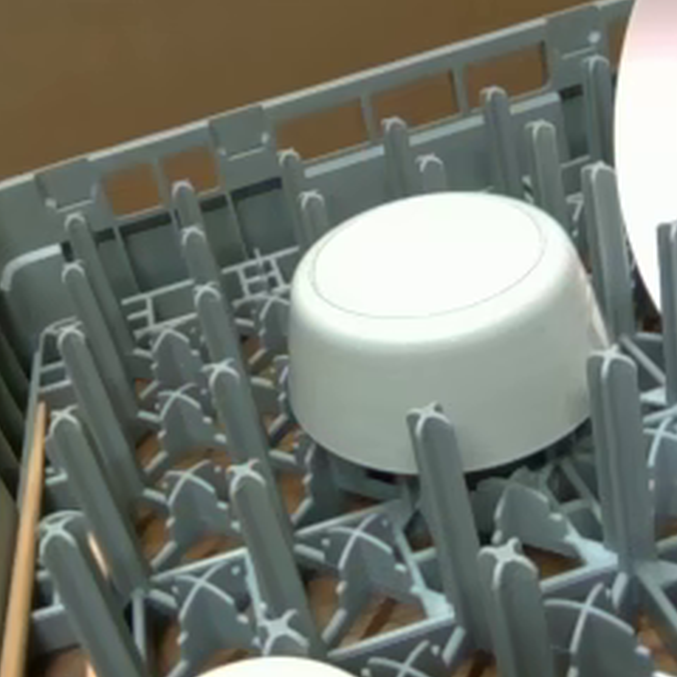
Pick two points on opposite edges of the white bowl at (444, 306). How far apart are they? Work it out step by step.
Actual size ≈ 10.2 cm
Opposite edges: (291, 332), (605, 332)
Size in the image = 605 - 291 = 314 px
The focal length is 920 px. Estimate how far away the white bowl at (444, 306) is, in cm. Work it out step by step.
Depth = focal length × actual size / size in the image = 920 × 10.2 / 314 = 29.9 cm
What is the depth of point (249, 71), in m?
0.59
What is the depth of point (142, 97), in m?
0.59
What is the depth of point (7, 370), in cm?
43.6
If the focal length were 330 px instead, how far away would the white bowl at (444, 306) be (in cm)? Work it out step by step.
Depth = focal length × actual size / size in the image = 330 × 10.2 / 314 = 10.7 cm
